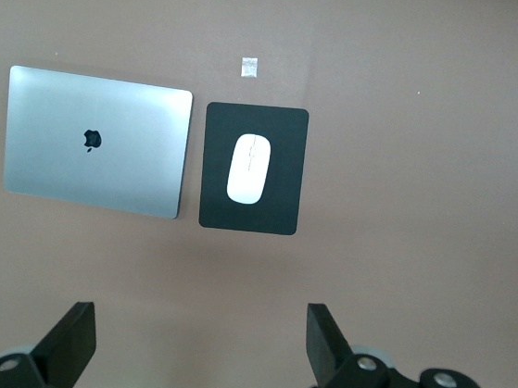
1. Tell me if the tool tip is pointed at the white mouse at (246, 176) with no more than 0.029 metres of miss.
no
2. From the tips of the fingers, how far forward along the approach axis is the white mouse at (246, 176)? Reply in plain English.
Depth-wise, along the approach, the white mouse at (246, 176) lies in front of the fingers by 0.426 metres.
